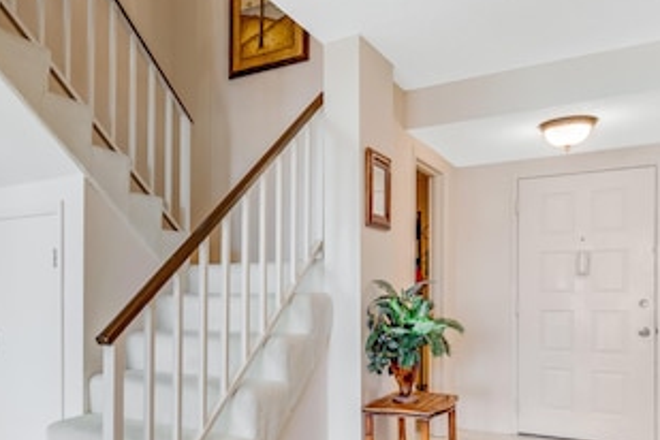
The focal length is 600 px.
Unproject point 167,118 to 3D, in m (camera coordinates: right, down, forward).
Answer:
(-1.01, -0.60, 3.64)

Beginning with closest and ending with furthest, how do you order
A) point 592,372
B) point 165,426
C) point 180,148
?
point 165,426 → point 180,148 → point 592,372

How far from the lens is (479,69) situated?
366 cm

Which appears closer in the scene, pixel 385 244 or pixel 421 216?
pixel 385 244

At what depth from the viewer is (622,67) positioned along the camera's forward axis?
3410 millimetres

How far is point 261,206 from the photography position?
2638 millimetres

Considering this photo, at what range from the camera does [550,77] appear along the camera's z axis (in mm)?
3562

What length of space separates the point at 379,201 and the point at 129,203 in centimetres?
132

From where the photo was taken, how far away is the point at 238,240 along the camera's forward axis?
4.14 m

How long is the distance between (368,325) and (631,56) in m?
1.94

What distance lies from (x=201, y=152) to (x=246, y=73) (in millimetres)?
624

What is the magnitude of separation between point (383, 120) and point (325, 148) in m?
0.43

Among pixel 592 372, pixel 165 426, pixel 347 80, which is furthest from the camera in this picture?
pixel 592 372

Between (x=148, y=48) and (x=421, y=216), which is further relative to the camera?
(x=421, y=216)

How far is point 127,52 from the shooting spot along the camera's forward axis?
142 inches

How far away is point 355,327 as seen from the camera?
9.71ft

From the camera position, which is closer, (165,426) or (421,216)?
(165,426)

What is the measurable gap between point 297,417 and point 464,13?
2017mm

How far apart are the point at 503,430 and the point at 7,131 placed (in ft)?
13.4

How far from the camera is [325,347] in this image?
2956 mm

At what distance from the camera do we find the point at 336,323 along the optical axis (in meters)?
3.01

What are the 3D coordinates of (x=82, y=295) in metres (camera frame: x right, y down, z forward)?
(-1.21, 0.37, 2.75)

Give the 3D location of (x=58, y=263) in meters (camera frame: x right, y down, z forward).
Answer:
(-1.36, 0.22, 2.84)
